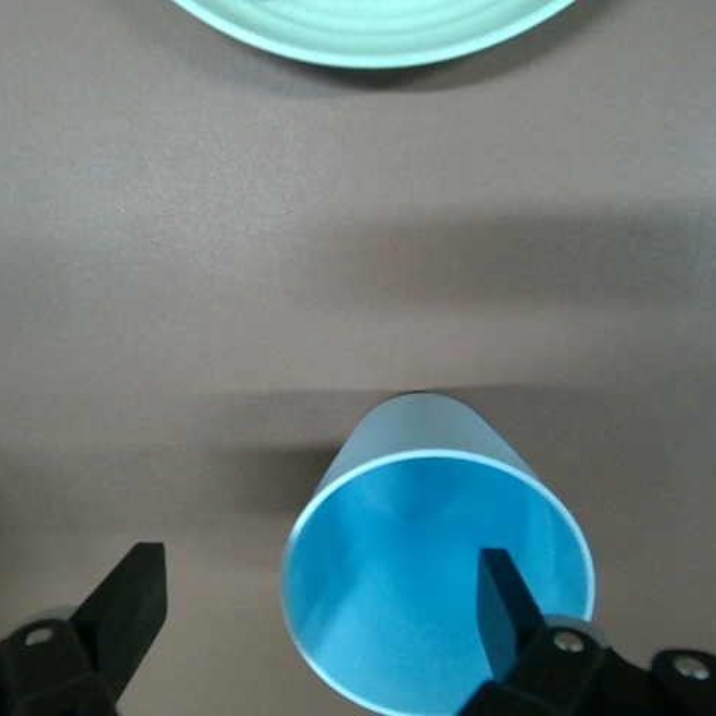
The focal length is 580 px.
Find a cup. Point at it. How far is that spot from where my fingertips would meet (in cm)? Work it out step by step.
Where the fingertips would meet: pixel (321, 582), depth ≈ 16.4 cm
Cup: pixel (424, 488), depth ≈ 22.4 cm
Ahead = object depth − fingertip depth = 22.4 − 16.4 = 6.0 cm
Right of the fingertips ≈ 3.6 cm
Down from the fingertips ≈ -1.4 cm
Distance = √(ahead² + right² + down²) = √(6.0² + 3.6² + (-1.4)²) = 7.1 cm
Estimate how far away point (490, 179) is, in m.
0.20
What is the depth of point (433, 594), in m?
0.19
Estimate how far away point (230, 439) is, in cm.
22.4
